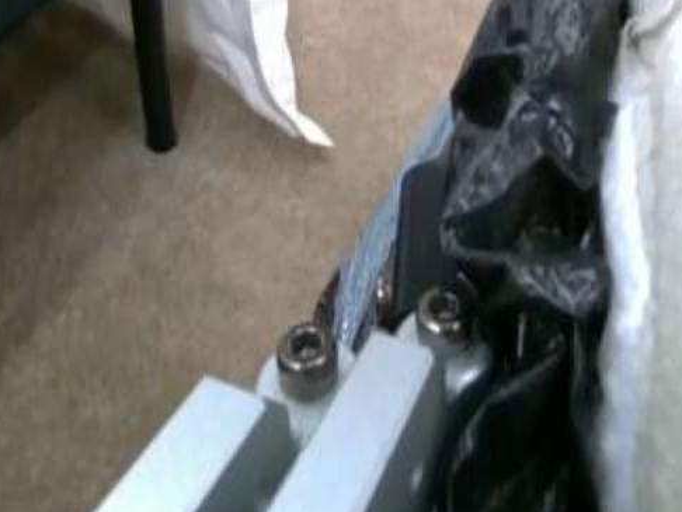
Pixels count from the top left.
| distance camera to the spot at 30,258 | 57 centimetres |
| true distance the spot at 263,153 to the spot at 41,247 | 18 centimetres |
| the spot at 160,239 observed depth | 59 centimetres |
| the spot at 41,247 distance from lens | 58 centimetres |
| the spot at 263,153 depth (from camera) | 65 centimetres |
| measured depth of the spot at 0,149 | 63 centimetres |
